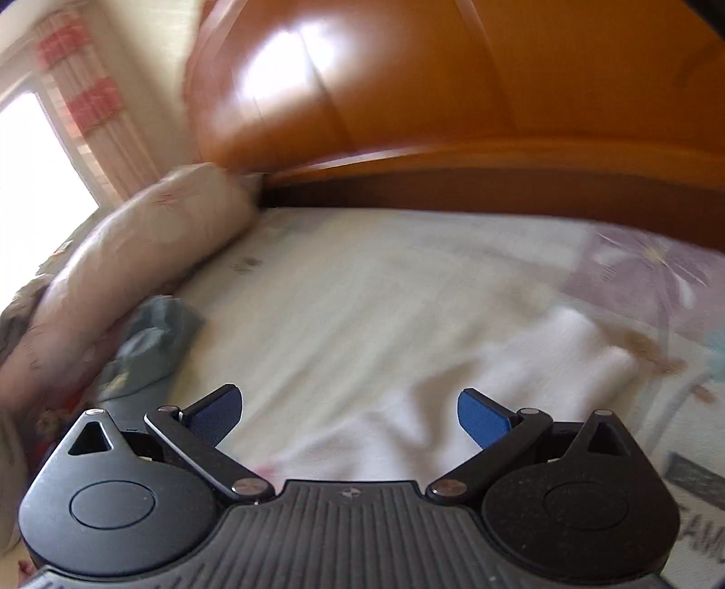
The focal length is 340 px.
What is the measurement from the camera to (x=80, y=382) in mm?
526

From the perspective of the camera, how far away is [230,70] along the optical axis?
574 millimetres

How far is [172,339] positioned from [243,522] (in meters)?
0.39

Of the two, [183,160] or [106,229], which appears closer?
[106,229]

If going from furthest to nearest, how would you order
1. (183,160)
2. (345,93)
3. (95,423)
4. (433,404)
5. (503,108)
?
(183,160) → (345,93) → (503,108) → (433,404) → (95,423)

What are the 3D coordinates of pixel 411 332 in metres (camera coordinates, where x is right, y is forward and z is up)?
(0.041, 0.232, -0.015)

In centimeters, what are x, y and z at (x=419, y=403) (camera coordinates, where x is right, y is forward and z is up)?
(3.8, 18.1, -5.2)

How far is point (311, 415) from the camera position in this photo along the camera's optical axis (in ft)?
0.73

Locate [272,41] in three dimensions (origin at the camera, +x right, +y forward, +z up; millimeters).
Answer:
(-126, 399, 429)

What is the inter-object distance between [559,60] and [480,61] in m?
0.07

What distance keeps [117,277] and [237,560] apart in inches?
25.79

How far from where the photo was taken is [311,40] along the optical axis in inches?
13.14

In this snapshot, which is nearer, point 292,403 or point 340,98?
point 292,403

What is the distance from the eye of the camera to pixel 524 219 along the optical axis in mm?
266

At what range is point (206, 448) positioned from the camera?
0.227 feet

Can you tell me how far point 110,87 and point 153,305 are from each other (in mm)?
2125

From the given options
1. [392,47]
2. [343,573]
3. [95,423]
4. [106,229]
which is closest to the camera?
[343,573]

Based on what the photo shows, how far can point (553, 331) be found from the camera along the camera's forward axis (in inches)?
6.64

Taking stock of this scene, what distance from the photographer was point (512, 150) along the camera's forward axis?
9.02 inches

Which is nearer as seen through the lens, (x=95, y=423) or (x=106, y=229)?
(x=95, y=423)

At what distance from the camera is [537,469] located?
5.9 cm

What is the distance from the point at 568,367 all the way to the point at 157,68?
208.6 cm

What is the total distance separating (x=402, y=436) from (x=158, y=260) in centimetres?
56.8
